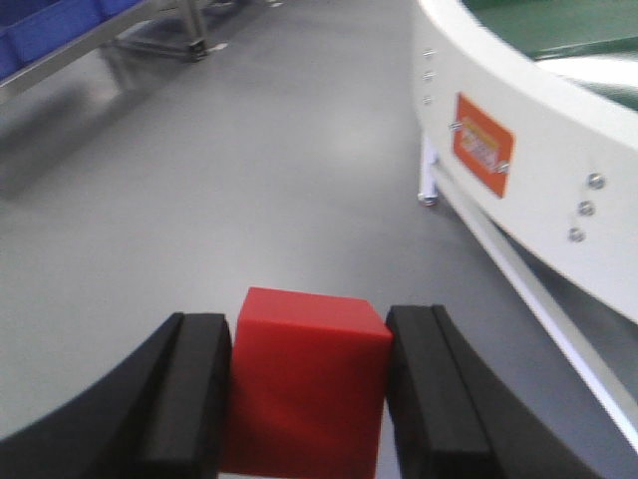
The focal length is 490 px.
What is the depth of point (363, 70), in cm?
233.4
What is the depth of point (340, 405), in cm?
11.3
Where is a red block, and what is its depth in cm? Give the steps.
Position in the image: (311, 353)
Opposite edges: (232, 379), (384, 395)
Size in pixels = √((384 − 232)² + (395 − 379)²) = 153 px
Physical size ≈ 3.5 cm
Depth = focal length × physical size ÷ size in pixels = 490 × 3.5 ÷ 153 = 11.2 cm
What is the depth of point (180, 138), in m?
2.097
